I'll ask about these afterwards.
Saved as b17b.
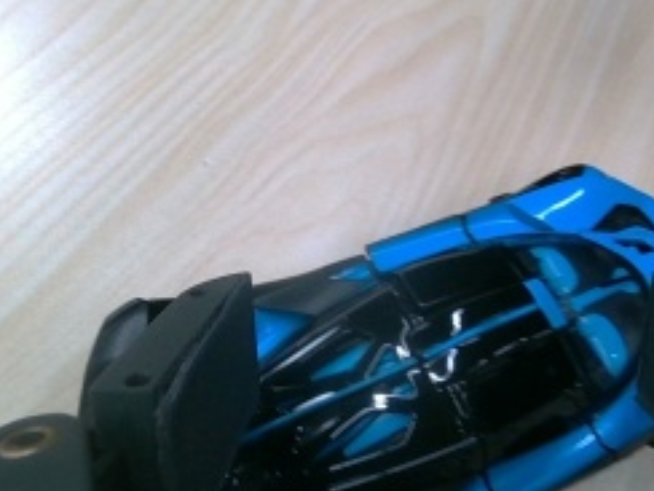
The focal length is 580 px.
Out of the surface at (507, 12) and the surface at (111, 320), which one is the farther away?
surface at (507, 12)
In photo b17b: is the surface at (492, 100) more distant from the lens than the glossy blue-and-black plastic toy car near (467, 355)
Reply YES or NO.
YES
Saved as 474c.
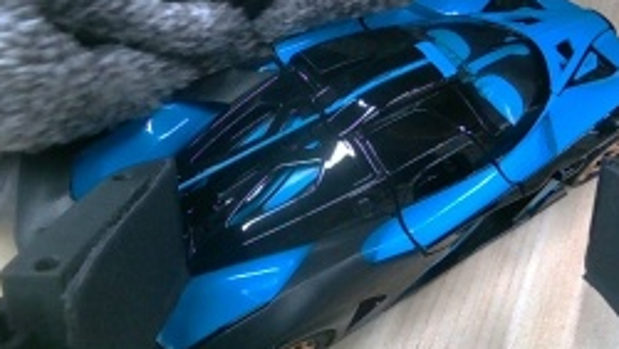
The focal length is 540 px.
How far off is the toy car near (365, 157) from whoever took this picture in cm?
10.8
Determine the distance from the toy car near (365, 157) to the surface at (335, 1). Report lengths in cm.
4.1
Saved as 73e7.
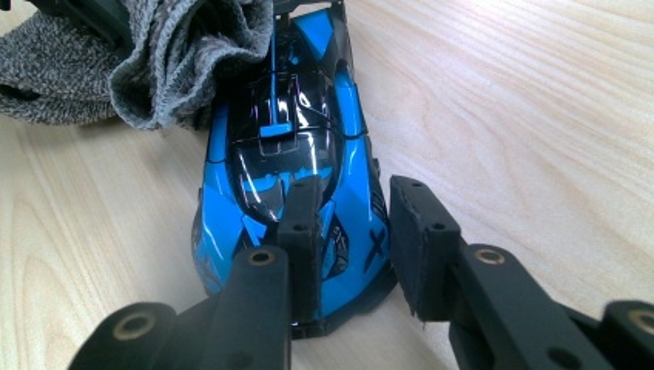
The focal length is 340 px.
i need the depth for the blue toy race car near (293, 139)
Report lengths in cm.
10.3
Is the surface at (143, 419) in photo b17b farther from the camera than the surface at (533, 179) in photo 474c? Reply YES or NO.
NO
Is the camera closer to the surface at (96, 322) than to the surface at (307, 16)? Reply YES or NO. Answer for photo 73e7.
YES
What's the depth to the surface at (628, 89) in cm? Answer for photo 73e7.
14.0
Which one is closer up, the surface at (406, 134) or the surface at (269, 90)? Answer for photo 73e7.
surface at (269, 90)
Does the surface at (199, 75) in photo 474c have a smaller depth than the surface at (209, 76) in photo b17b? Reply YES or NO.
YES
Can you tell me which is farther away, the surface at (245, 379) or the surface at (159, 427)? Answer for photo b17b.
surface at (245, 379)
